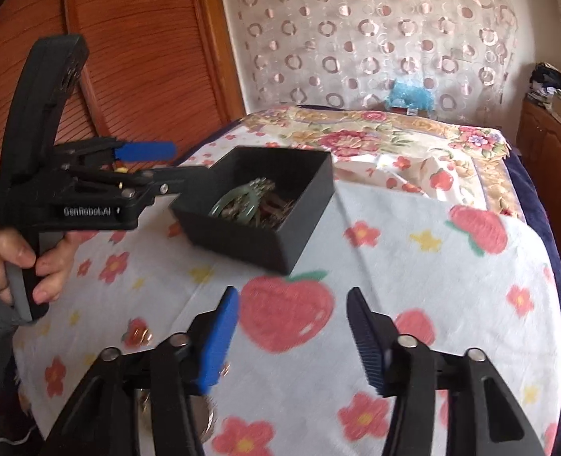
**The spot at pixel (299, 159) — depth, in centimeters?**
26.5 cm.

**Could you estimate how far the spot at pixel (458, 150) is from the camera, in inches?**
32.3 in.

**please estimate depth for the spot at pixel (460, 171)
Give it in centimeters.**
71.1 cm.

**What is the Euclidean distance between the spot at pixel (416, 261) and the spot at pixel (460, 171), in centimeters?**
78.5 cm.

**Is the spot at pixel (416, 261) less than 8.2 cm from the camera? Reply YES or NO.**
NO.

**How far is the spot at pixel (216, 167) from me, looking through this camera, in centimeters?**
27.3 cm.

